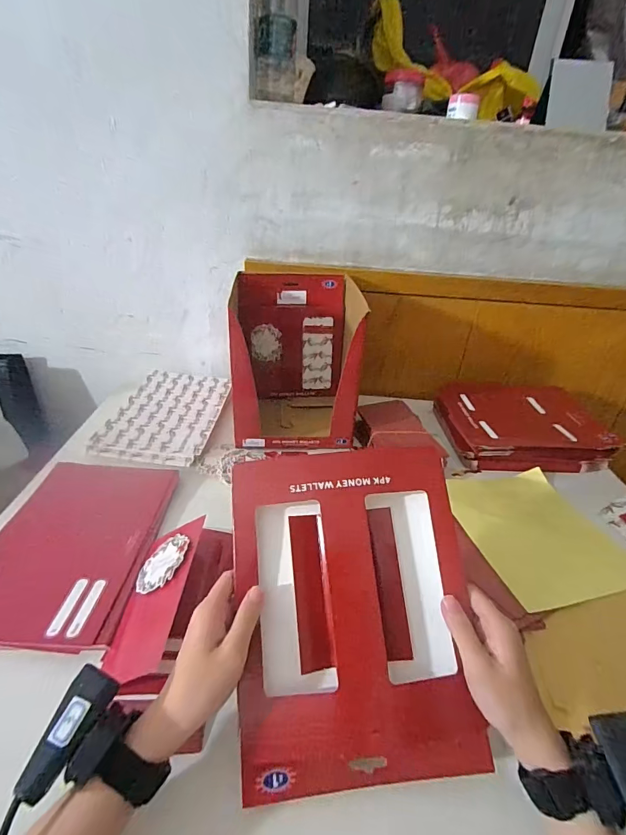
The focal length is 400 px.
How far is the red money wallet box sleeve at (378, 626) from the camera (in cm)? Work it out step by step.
Edge pixels: (360, 447), (360, 787)
True size ≈ 28.9 cm
Size in the image = 787 - 447 = 340 px
Depth = focal length · true size / size in the image = 400 · 28.9 / 340 = 34.0 cm
